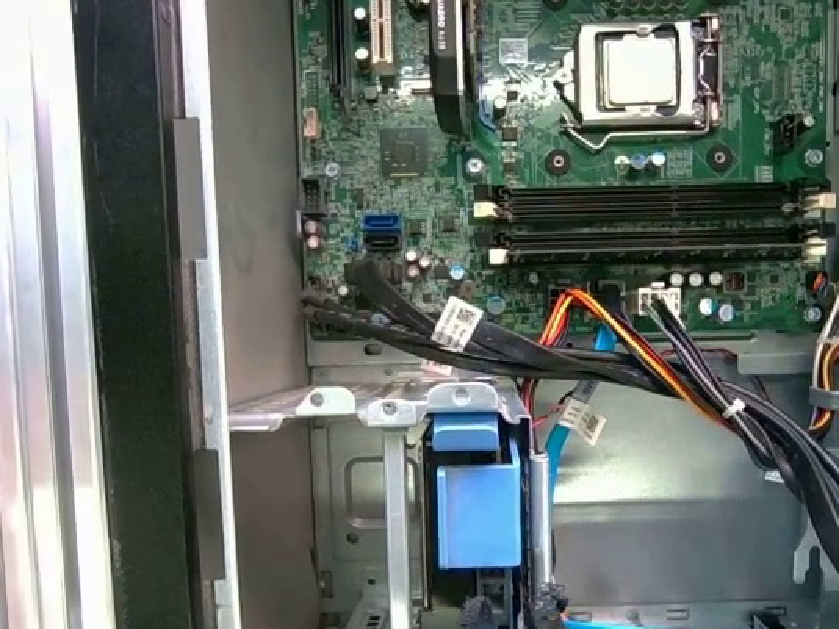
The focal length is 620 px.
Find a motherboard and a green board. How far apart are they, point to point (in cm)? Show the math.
Motherboard: at (515, 152), depth ≈ 28.6 cm
Green board: at (774, 47), depth ≈ 28.2 cm
Difference across the image ≈ 12.8 cm
Depth difference = 28.6 - 28.2 = 0.4 cm
Distance = sqrt(difference across the image^2 + depth difference^2) = sqrt(12.8^2 + 0.4^2) = 12.8 cm
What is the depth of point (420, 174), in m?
0.286
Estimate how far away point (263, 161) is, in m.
0.239
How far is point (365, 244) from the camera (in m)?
0.285
